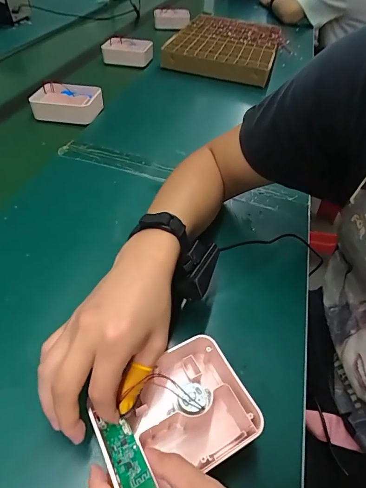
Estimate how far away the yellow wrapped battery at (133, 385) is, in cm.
27.1
